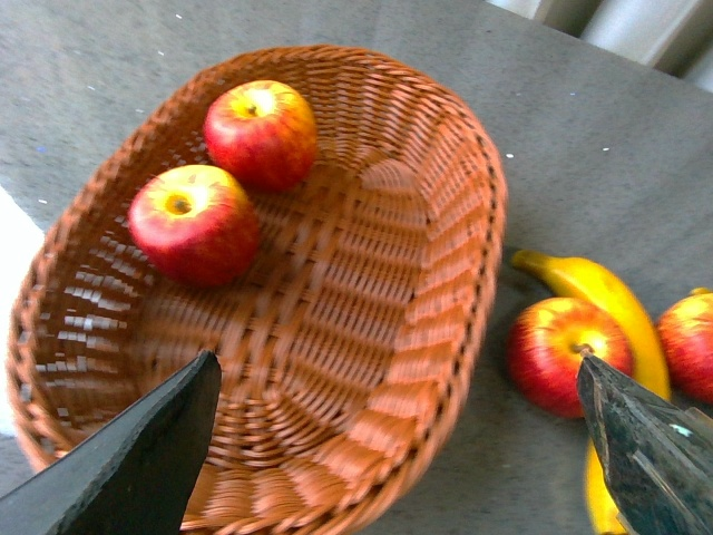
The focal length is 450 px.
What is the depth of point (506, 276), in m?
0.341
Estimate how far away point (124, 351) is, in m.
0.258
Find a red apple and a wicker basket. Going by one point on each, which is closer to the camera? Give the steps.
Red apple: pixel (192, 217), depth ≈ 24.3 cm
Wicker basket: pixel (345, 339), depth ≈ 28.2 cm
Comparison: 24.3 < 28.2
Answer: red apple
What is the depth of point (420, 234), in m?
0.327
